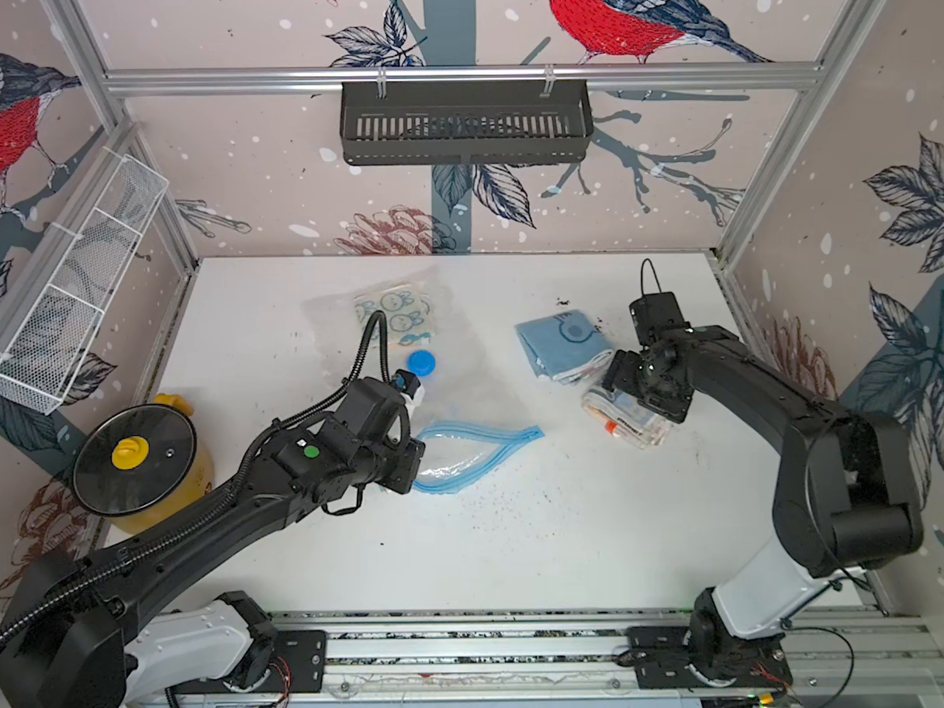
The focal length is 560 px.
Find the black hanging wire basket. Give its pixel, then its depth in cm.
(382, 122), 95.4 cm
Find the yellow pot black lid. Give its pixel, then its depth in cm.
(134, 456), 79.1 cm
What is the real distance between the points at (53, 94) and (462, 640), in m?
1.000
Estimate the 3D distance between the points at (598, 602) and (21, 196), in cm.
99.8
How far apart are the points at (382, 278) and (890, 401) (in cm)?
87.7
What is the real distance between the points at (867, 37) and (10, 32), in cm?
125.8
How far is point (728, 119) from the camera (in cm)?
102.6
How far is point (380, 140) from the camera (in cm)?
93.8
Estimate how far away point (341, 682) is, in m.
0.735
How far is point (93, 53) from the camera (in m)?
0.897
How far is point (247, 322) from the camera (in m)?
1.129
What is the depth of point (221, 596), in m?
0.673
